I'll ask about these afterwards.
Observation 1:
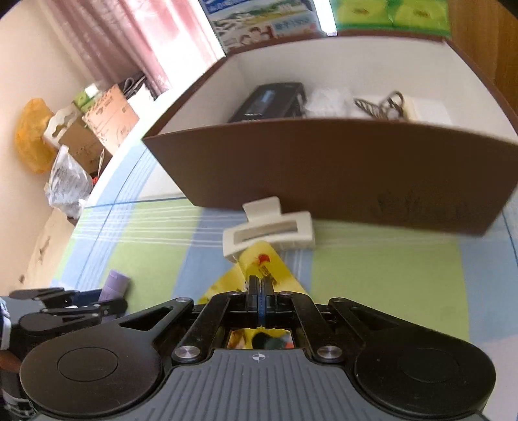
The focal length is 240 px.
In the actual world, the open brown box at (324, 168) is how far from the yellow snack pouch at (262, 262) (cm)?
9.0 centimeters.

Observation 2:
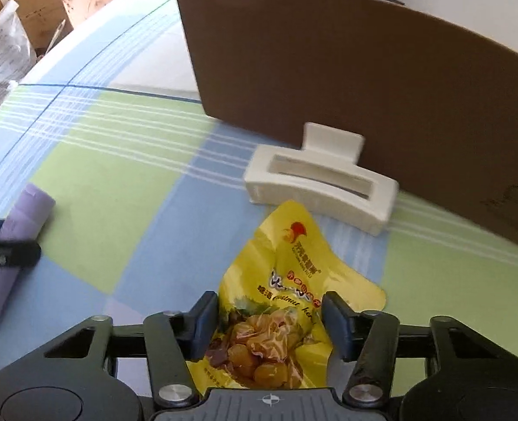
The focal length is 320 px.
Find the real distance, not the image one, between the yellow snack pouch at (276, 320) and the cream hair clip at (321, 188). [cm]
8.6 centimeters.

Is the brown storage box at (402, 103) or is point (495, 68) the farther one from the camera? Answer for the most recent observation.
The brown storage box at (402, 103).

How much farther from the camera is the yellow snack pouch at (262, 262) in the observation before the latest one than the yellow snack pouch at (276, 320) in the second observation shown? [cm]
7.2 centimeters.

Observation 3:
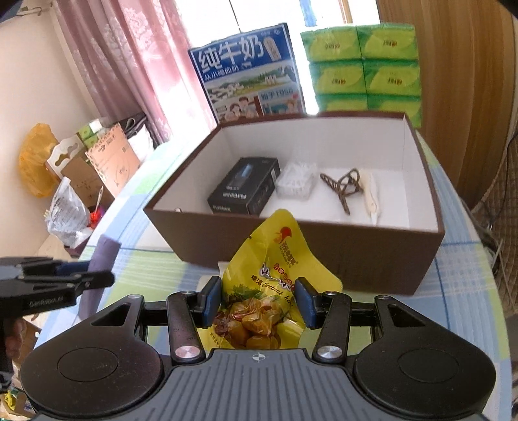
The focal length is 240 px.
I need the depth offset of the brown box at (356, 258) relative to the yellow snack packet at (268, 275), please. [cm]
8.1 centimeters.

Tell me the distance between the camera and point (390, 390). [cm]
3.9 centimeters.

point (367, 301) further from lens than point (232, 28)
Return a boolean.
False

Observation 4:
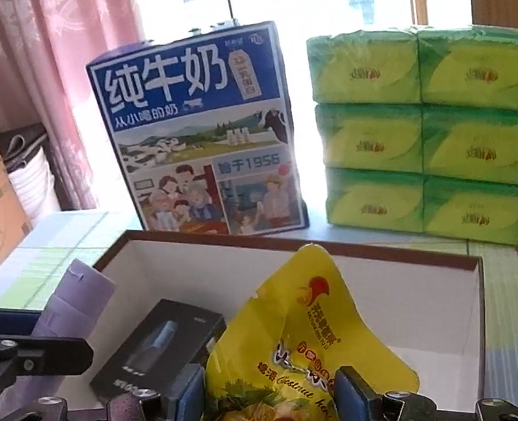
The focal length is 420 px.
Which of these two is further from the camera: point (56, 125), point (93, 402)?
Point (56, 125).

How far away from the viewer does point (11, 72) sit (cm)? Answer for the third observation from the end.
80.7 centimeters.

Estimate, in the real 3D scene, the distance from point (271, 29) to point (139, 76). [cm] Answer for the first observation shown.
131.9 centimeters.

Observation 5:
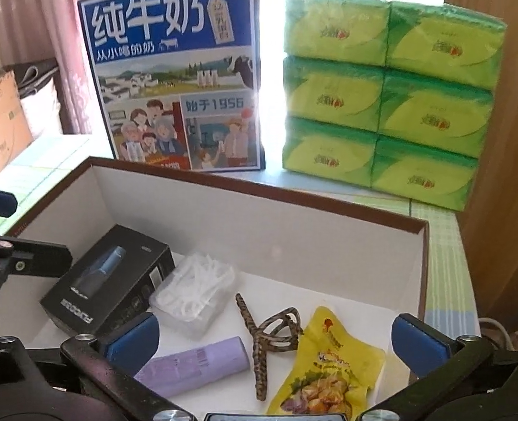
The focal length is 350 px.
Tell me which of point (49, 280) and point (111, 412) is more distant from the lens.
Point (49, 280).

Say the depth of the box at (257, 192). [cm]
30.4 centimeters.

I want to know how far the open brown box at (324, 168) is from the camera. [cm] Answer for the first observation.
17.6 centimeters.

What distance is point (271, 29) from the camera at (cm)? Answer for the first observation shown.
38.7 centimeters.

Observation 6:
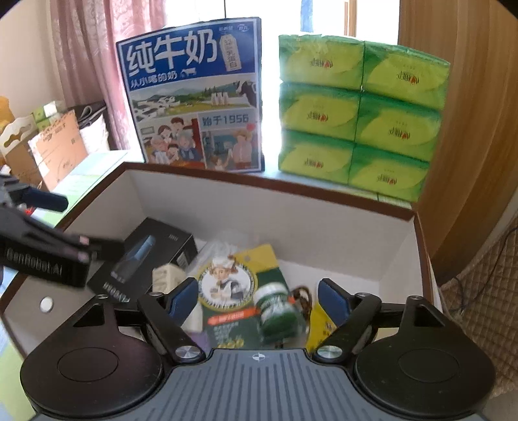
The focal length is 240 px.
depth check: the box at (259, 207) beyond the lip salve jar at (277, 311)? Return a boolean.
True

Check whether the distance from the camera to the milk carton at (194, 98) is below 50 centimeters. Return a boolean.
True

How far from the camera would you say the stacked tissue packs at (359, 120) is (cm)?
32.8 centimeters.

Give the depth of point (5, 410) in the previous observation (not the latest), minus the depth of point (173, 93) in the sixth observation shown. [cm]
-28.3 centimeters.

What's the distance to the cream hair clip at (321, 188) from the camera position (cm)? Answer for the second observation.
18.3 centimeters.

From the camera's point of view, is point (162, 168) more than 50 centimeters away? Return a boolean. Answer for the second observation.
False

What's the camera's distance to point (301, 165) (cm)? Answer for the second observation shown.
19.5 centimeters.

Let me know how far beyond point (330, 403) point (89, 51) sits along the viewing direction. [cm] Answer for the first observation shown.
111.2 centimeters.

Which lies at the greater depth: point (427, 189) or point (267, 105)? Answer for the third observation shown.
Point (267, 105).

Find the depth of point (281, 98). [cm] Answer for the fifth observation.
47.9 centimeters.

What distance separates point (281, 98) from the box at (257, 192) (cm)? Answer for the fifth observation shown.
22.6 centimeters.

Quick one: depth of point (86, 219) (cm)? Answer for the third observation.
106.3 centimeters.

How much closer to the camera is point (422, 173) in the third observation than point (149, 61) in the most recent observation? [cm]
5.4 centimeters.

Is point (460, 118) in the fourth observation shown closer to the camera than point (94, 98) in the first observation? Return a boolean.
True

